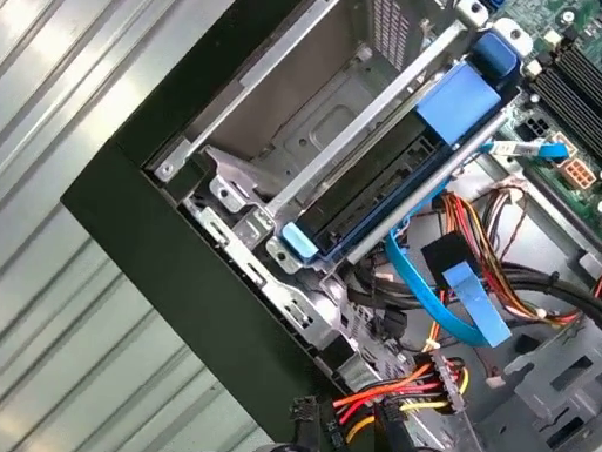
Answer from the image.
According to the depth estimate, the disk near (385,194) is 19.0 centimeters from the camera.
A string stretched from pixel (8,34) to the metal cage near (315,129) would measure 26.8 centimeters.
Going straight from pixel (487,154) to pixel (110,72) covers 29.4 centimeters.
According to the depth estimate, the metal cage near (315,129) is 34.3 centimeters from the camera.
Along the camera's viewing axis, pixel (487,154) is 32.2 centimeters out.
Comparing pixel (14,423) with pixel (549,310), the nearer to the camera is pixel (549,310).
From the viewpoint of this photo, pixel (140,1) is 36.7 centimeters away.
